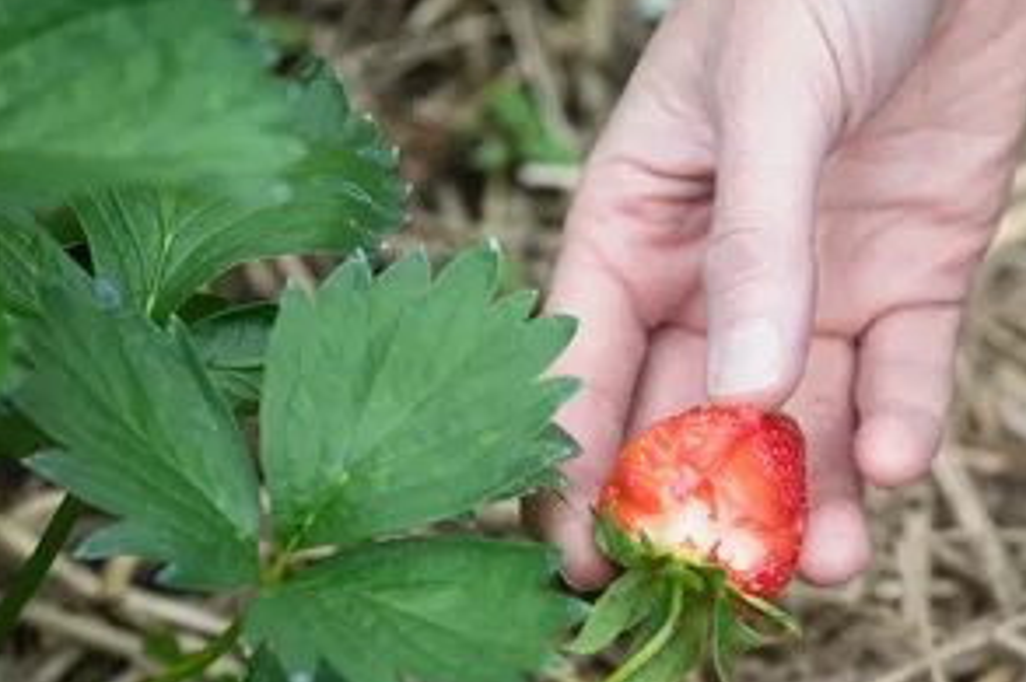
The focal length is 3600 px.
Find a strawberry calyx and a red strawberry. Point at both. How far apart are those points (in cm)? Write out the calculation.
Strawberry calyx: at (674, 613), depth ≈ 61.4 cm
Red strawberry: at (716, 491), depth ≈ 63.1 cm
Gap in the image plane ≈ 2.2 cm
Depth gap = 63.1 - 61.4 = 1.7 cm
Distance = sqrt(gap in the image plane^2 + depth gap^2) = sqrt(2.2^2 + 1.7^2) = 2.8 cm
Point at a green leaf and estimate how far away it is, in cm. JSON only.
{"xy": [418, 617], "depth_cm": 58.5}
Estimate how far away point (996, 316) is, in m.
0.923
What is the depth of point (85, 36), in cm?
54.8
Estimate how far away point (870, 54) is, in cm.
74.4
